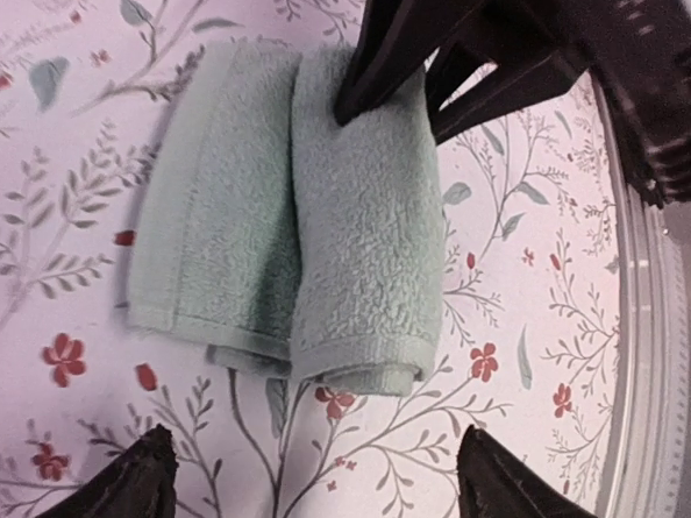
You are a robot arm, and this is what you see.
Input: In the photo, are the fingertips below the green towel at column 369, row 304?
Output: yes
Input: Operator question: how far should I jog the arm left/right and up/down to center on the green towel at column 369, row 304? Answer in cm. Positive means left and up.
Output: (-1.3, +3.4)
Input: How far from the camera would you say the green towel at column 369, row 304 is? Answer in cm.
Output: 9.7
